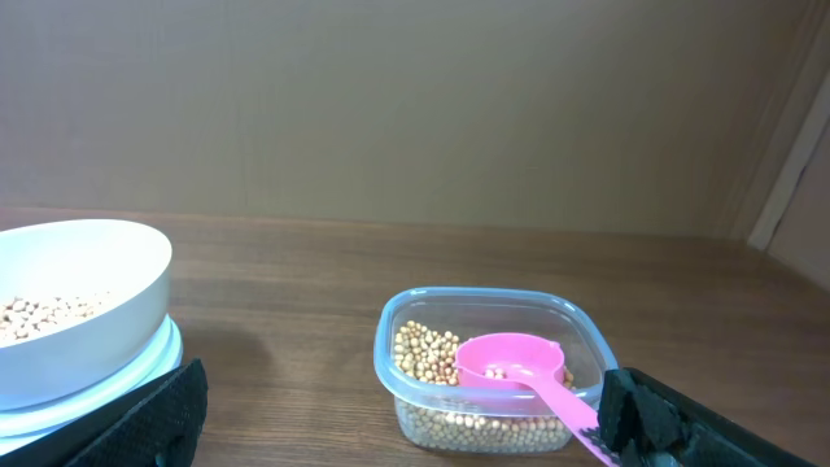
Would the hand remain short of the plain white bowl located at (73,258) following a 20in forward move along its axis? Write 1 for yes and 0 for no.
Answer: 0
How far sideways must you move the gripper to be aligned with the plain white bowl?
Answer: 11.2in left
Report fingertip-to-pink scoop range.
Answer: 9.2in
